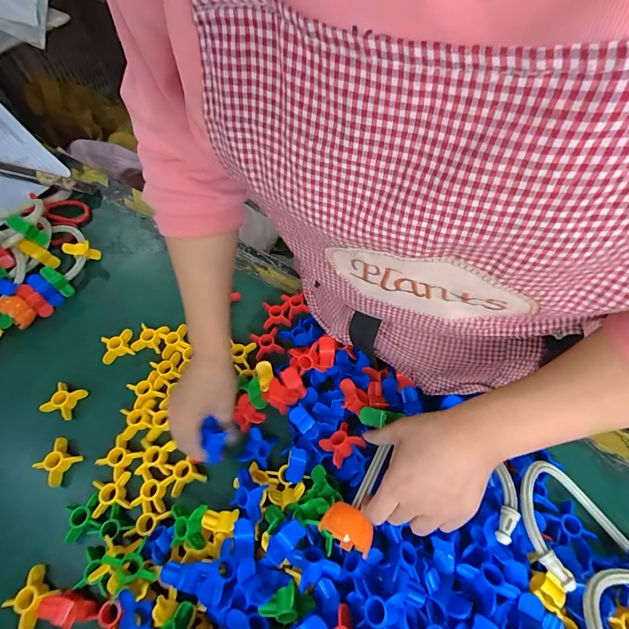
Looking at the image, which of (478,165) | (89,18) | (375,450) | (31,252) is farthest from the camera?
(89,18)

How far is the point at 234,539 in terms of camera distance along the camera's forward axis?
36.8 cm

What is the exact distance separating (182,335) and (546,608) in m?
0.509

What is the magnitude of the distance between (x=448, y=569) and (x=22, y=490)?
0.488m

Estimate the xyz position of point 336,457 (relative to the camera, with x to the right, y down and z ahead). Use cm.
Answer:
(2.4, 15.7, 39.1)

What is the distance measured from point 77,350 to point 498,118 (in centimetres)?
57.1

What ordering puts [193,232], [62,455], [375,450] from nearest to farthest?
1. [193,232]
2. [375,450]
3. [62,455]

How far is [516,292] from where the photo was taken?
0.186m

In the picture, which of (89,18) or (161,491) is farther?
(89,18)

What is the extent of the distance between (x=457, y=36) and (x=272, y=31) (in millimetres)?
76

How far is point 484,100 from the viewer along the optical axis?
12.7 centimetres

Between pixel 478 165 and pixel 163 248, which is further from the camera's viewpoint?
pixel 163 248

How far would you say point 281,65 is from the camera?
0.519 feet

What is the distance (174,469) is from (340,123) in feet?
1.367

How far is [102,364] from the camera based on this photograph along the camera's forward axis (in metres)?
0.509

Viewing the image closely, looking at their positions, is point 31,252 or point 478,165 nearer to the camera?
point 478,165

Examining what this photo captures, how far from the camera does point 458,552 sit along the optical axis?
1.129ft

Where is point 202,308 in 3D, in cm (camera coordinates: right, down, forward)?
(-11.2, -0.6, 35.6)

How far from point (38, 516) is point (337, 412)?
1.211 ft

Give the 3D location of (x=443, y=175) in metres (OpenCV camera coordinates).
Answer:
(0.053, -0.058, 0.147)

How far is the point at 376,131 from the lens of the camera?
0.505 feet

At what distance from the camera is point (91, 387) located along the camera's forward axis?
492 mm

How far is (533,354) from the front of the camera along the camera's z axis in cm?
33.4
